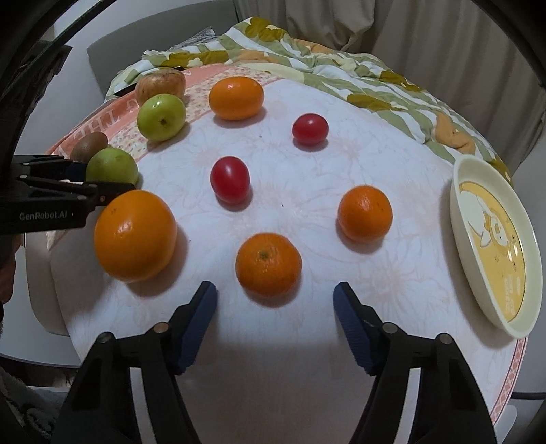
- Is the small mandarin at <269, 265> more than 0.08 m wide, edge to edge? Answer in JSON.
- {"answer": false}
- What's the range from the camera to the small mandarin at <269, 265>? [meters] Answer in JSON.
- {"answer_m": 0.098}
